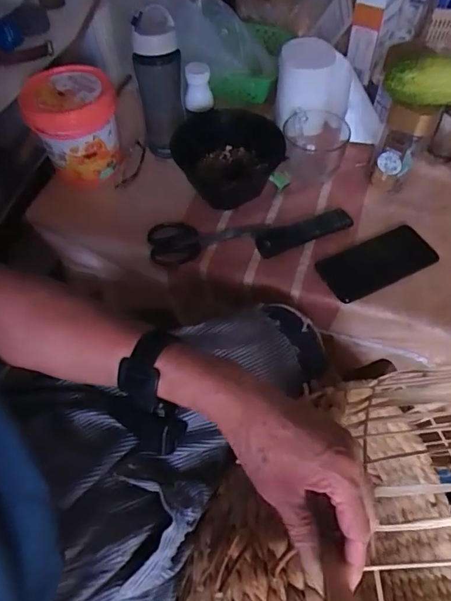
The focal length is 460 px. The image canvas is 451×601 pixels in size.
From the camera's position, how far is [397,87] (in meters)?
0.590

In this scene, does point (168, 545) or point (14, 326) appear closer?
point (14, 326)

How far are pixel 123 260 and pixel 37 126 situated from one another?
0.735 feet

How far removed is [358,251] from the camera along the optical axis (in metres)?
0.656

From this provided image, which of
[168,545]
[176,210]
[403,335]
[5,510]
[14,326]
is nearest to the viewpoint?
[5,510]

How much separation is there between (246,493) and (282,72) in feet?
2.026

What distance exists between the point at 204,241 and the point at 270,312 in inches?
6.72

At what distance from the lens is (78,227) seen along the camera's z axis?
68.2cm

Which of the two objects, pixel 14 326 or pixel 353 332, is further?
pixel 353 332

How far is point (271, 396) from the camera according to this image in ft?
1.135

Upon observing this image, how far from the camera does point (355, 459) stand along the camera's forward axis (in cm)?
32.6

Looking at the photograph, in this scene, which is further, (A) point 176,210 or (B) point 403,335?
(A) point 176,210

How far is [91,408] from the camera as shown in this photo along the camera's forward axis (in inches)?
18.92

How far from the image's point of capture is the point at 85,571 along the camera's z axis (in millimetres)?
376

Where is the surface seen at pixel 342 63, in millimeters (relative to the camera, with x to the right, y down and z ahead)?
(181, -369, 716)

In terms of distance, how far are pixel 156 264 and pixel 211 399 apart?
0.357 metres

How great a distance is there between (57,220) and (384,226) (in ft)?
1.587

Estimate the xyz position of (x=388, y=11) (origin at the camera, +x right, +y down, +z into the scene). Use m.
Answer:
(0.265, -0.469, 0.748)

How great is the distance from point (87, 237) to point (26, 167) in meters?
0.219

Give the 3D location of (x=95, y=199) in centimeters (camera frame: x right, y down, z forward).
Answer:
(-20.0, -15.5, 70.8)

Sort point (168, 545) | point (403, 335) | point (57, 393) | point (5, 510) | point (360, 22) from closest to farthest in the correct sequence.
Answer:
point (5, 510), point (168, 545), point (57, 393), point (403, 335), point (360, 22)

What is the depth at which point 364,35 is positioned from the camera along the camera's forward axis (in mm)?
794

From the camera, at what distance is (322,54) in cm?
72.3
